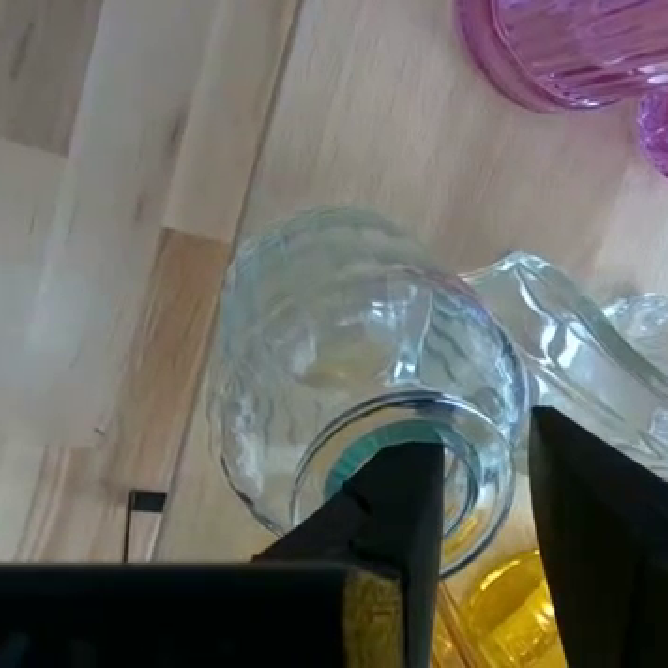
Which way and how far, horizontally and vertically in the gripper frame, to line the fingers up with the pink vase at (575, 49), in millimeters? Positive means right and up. (26, 68)
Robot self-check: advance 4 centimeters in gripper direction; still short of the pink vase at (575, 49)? Yes.
